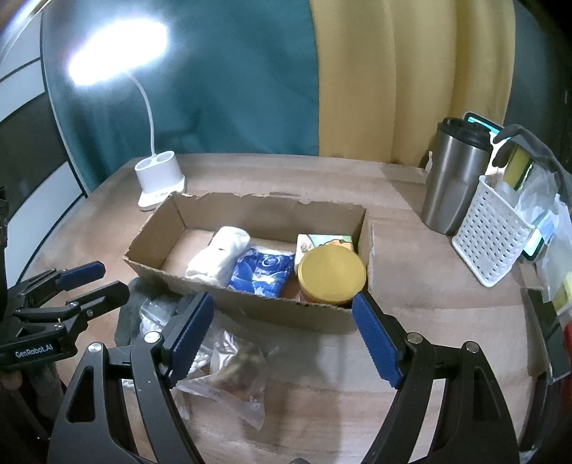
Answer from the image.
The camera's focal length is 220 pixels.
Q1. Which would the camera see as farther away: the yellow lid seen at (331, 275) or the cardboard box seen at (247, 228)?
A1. Probably the cardboard box.

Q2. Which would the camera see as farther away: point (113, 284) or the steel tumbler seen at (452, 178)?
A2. Probably the steel tumbler seen at (452, 178).

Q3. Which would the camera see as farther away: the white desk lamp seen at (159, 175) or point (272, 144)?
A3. Probably point (272, 144).

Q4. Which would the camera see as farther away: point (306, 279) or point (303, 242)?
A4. Probably point (303, 242).

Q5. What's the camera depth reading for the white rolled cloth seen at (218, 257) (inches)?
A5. 9.3 inches.

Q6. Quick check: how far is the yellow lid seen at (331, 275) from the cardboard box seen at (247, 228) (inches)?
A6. ~5.8 inches

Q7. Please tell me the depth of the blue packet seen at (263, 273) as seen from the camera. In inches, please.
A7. Roughly 9.2 inches from the viewpoint.

